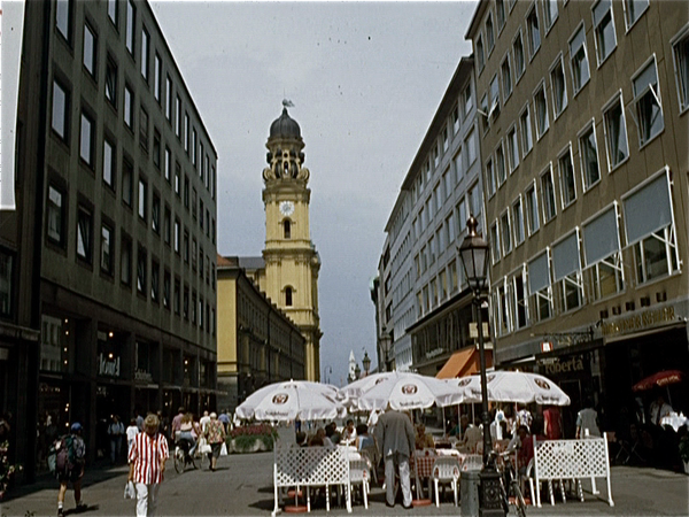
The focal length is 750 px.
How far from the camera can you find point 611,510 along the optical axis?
497 inches

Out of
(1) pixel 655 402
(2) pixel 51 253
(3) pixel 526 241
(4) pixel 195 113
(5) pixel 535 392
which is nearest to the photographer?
(5) pixel 535 392

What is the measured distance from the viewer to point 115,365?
2994cm

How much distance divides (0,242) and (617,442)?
17.2m

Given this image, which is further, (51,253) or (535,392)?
(51,253)

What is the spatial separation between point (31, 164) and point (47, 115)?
88.7 inches

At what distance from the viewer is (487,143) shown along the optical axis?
35656 millimetres

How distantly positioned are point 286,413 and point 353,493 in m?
2.76

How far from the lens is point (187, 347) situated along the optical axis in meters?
44.3

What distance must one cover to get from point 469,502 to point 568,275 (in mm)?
14532

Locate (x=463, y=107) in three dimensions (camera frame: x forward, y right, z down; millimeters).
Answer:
(41312, 6519, -8283)

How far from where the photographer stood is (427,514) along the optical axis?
42.8ft

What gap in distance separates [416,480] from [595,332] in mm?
9944

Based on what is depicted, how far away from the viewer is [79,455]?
1380cm

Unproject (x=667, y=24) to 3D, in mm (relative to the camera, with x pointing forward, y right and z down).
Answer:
(17250, 7403, -5352)

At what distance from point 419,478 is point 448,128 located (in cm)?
3346

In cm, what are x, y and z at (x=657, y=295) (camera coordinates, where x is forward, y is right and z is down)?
(1828, 760, 91)

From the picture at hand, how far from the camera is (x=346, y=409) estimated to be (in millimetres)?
17484

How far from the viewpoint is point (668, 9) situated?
17234 mm

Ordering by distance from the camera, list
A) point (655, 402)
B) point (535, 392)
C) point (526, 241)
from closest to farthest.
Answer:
point (535, 392) < point (655, 402) < point (526, 241)

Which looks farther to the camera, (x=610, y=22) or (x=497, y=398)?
(x=610, y=22)

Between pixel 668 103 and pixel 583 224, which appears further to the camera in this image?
pixel 583 224

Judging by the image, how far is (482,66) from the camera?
3650cm
